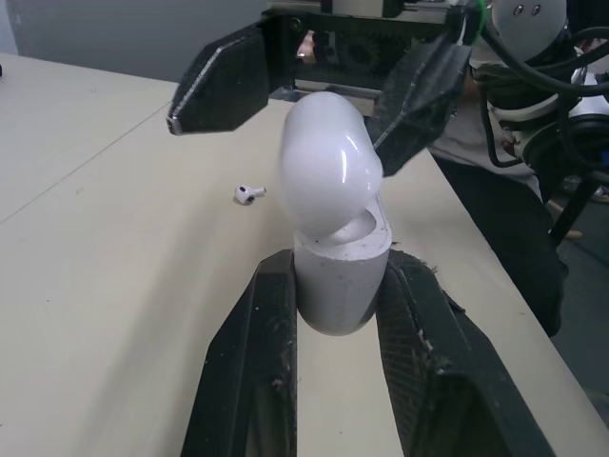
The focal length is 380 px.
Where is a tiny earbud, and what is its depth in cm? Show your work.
Location: (249, 192)
Edge pixels: (235, 195), (265, 195)
Size in the image = 265 − 235 = 30 px
Actual size ≈ 3.0 cm
Distance from the camera = focal length × actual size / size in the image = 380 × 3.0 / 30 = 38.0 cm
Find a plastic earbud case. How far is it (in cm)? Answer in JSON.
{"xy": [332, 229], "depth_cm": 7.2}
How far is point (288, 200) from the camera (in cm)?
6.9
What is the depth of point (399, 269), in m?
0.077
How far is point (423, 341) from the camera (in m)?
0.062
